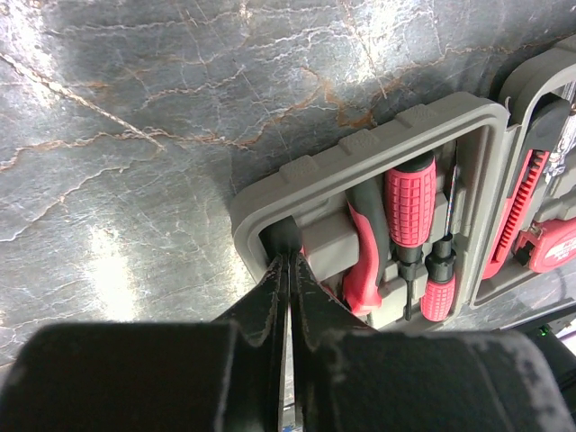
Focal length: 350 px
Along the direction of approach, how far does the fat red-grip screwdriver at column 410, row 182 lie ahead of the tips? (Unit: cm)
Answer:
2.4 cm along the approach axis.
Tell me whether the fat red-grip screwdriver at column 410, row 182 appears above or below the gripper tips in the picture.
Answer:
The fat red-grip screwdriver at column 410, row 182 appears above the gripper tips in the picture.
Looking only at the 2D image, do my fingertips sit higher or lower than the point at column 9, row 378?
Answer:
The fingertips are higher in the 2D image.
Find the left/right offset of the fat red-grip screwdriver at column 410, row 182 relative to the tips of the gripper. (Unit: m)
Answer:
My estimate is 0.051 m to the right.
